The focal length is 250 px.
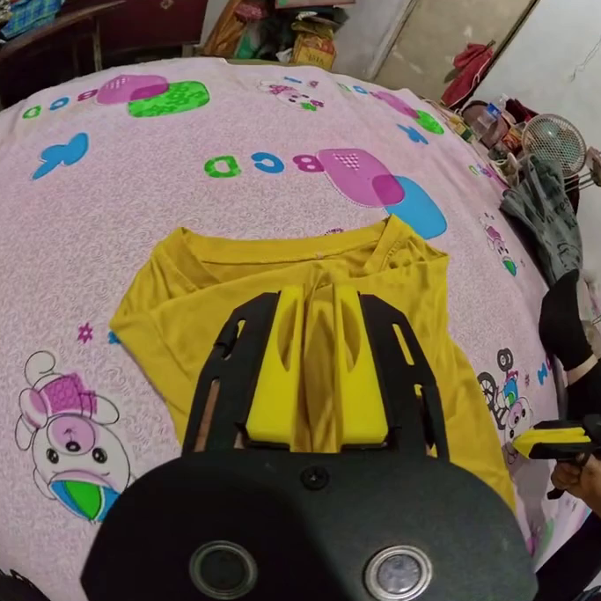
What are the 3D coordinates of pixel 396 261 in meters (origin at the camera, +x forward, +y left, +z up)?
(0.256, -0.105, 0.042)

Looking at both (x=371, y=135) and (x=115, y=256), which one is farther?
(x=371, y=135)

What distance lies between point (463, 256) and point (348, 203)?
204mm

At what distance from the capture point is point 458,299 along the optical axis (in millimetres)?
288

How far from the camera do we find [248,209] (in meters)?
0.235

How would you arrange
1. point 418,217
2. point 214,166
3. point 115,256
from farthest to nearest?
point 418,217 → point 214,166 → point 115,256

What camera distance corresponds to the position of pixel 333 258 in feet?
0.781

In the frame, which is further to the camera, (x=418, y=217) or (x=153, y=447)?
(x=418, y=217)

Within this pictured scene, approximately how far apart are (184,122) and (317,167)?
194 mm

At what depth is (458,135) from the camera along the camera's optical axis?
618mm

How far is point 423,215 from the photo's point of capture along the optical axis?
0.332 meters

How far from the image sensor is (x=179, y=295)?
0.568 ft

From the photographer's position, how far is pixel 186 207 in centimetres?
21.6

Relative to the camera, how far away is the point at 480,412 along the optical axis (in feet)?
0.723

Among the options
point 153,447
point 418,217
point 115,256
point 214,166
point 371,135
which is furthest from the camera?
point 371,135

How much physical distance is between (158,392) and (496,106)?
124.4 cm

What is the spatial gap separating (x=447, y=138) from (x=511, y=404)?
0.694 metres

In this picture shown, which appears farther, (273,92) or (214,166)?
(273,92)

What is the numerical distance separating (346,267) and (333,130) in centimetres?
27.6

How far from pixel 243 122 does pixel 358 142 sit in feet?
0.636

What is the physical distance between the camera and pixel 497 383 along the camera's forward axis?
0.260 m

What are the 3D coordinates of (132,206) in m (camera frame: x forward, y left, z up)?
(0.198, 0.165, 0.090)

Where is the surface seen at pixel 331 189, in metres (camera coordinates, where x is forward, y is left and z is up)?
(0.285, -0.038, 0.137)
